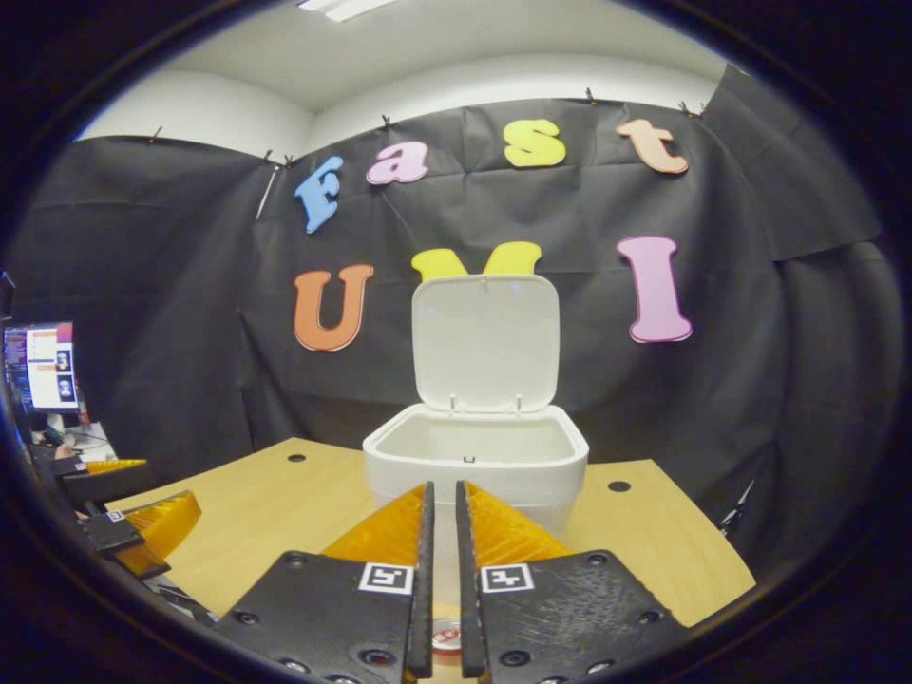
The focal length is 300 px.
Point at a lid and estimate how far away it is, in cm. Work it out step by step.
Pixel: (485, 316)
Opposite edges: (413, 343), (559, 343)
Size in pixels = 559 - 413 = 146 px
Physical size ≈ 19.7 cm
Depth = focal length · physical size / size in pixels = 300 · 19.7 / 146 = 40.5 cm
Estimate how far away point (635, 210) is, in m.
0.612
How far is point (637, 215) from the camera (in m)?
0.610
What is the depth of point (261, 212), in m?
0.995
